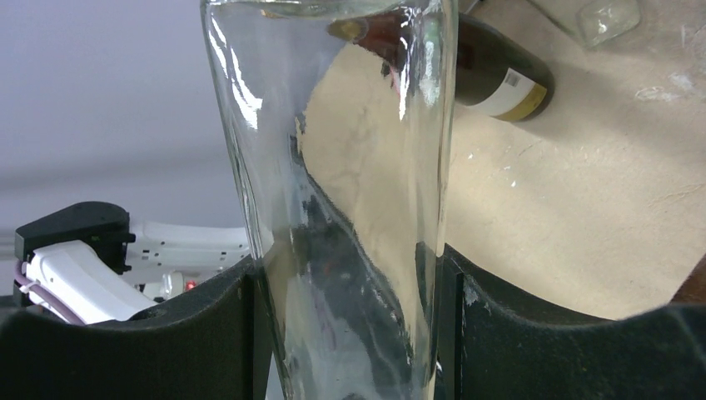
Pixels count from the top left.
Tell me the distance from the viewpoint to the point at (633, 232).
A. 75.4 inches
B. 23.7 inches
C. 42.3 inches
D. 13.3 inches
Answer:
D.
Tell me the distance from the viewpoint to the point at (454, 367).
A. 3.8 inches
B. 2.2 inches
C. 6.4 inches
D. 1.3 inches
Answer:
A.
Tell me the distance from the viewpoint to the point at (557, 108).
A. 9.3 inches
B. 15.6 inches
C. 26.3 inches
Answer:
B.
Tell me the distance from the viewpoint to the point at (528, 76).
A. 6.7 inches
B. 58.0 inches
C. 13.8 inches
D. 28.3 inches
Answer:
C.
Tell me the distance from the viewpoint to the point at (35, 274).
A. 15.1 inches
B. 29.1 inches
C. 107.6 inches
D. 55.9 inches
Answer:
A.
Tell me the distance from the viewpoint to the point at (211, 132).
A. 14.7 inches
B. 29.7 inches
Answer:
B.
